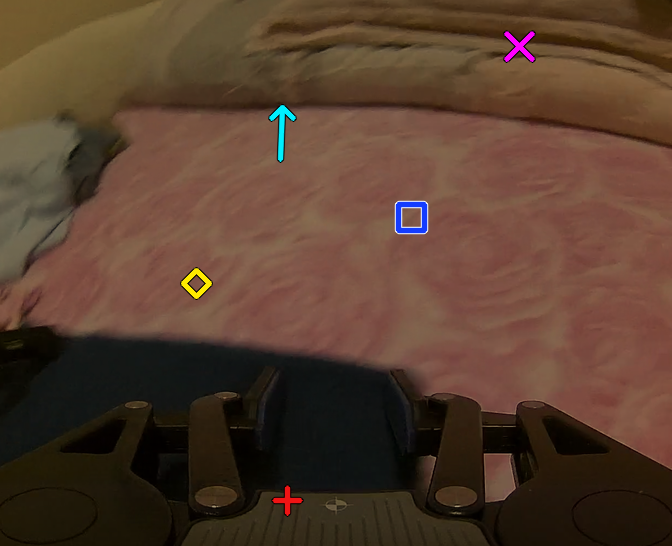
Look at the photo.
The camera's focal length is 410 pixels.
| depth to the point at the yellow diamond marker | 29.5 cm |
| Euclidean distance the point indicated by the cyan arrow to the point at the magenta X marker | 34.6 cm |
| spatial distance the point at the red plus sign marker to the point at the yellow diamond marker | 25.8 cm |
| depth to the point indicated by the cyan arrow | 57.4 cm |
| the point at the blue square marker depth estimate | 31.1 cm |
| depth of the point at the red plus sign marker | 5.8 cm |
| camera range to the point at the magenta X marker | 38.1 cm |
